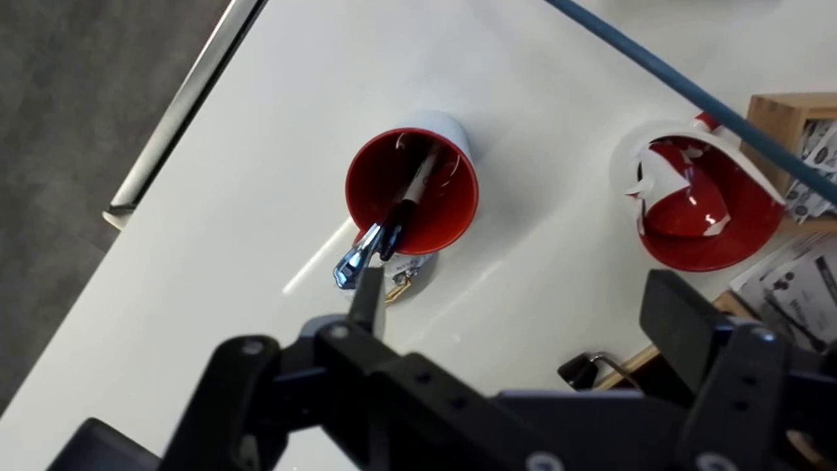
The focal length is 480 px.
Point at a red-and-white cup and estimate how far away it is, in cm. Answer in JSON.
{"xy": [686, 256], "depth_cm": 33.0}
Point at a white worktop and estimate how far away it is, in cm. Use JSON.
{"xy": [262, 176], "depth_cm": 44.8}
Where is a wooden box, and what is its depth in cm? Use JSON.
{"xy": [773, 115], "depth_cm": 34.6}
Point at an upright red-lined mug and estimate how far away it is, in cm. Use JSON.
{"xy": [451, 219], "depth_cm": 34.9}
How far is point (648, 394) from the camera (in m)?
0.476
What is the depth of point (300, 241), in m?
0.472
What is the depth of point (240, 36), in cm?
44.3
